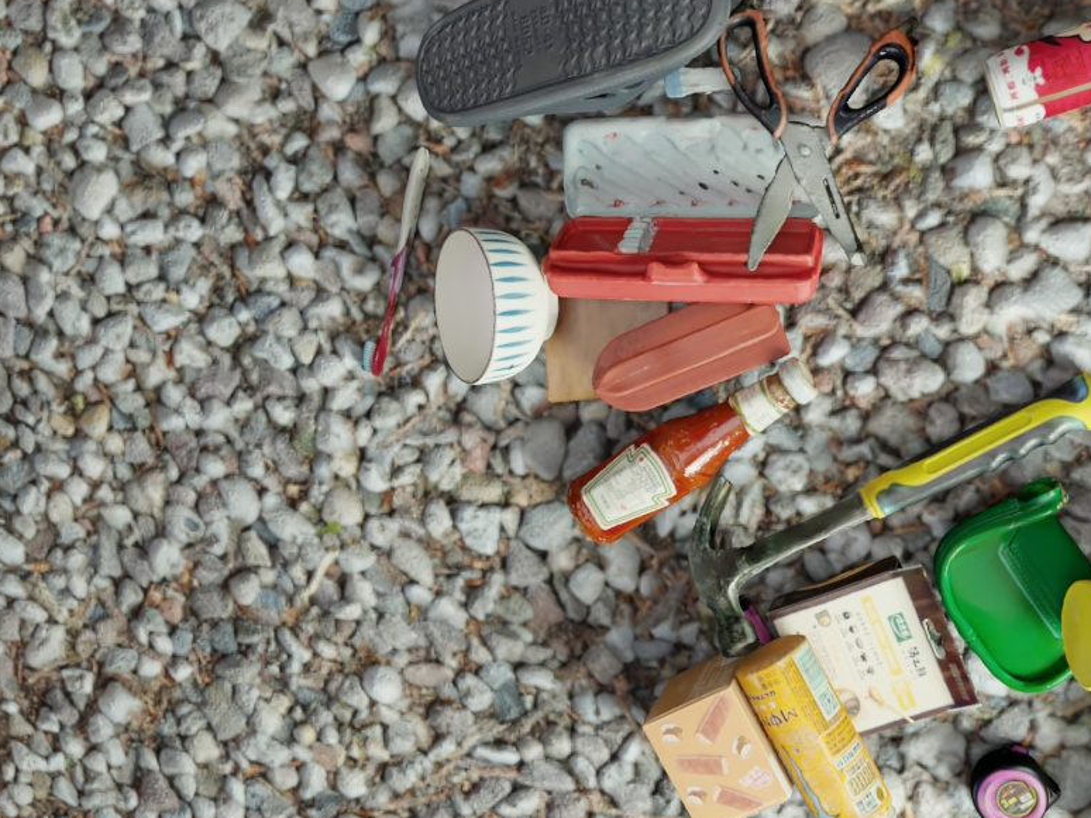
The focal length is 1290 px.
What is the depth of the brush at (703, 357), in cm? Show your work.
Edge pixels: (591, 386), (780, 313)
Actual span across the line of sight ≈ 14.7 cm
Apparent span = √((780 − 591)² + (386 − 313)²) = 203 px
Depth = focal length × actual span ÷ apparent span = 1290 × 14.7 ÷ 203 = 93.4 cm
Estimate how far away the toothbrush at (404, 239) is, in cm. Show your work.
Edge pixels: (424, 146), (371, 374)
Actual span across the line of sight ≈ 18.5 cm
Apparent span = √((424 − 371)² + (374 − 146)²) = 234 px
Depth = focal length × actual span ÷ apparent span = 1290 × 18.5 ÷ 234 = 102.0 cm
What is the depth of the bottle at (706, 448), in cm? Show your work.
Edge pixels: (577, 522), (812, 375)
Actual span across the line of sight ≈ 20.6 cm
Apparent span = √((812 − 577)² + (522 − 375)²) = 277 px
Depth = focal length × actual span ÷ apparent span = 1290 × 20.6 ÷ 277 = 95.9 cm
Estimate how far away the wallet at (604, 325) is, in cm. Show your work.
Edge pixels: (558, 312), (668, 312)
Actual span across the line of sight ≈ 8.4 cm
Apparent span = 668 − 558 = 110 px
Depth = focal length × actual span ÷ apparent span = 1290 × 8.4 ÷ 110 = 98.5 cm
